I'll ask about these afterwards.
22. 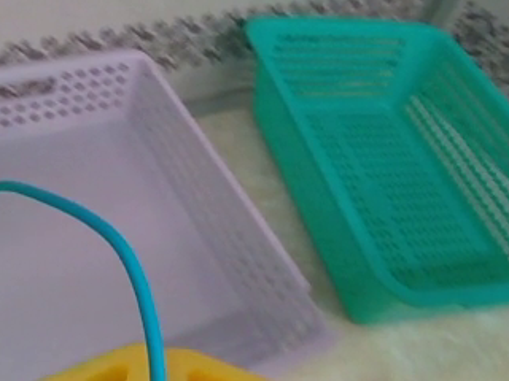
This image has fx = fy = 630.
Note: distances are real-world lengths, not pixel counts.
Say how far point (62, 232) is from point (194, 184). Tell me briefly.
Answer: Estimated: 12.5 cm.
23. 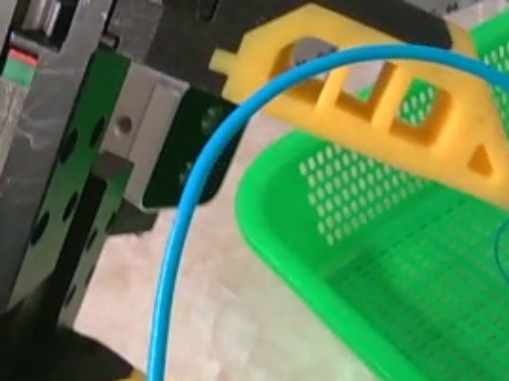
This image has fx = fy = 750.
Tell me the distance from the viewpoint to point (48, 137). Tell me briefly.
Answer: 11.8 cm from the camera.
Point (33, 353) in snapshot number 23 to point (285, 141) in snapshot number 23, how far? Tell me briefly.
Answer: ~33.4 cm
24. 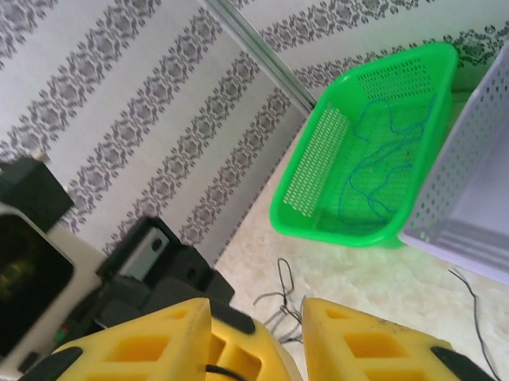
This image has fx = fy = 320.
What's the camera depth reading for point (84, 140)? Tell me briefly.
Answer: 65.9 cm.
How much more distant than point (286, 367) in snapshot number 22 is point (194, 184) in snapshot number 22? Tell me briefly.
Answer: I'd say 13.3 cm.
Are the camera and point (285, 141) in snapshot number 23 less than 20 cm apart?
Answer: No
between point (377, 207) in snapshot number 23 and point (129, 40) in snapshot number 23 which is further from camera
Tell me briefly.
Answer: point (377, 207) in snapshot number 23
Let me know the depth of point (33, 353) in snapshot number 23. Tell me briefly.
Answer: Roughly 17.2 cm.
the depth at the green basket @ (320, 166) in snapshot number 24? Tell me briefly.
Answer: About 64.9 cm.
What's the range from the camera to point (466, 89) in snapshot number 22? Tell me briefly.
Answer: It's 72.4 cm away.
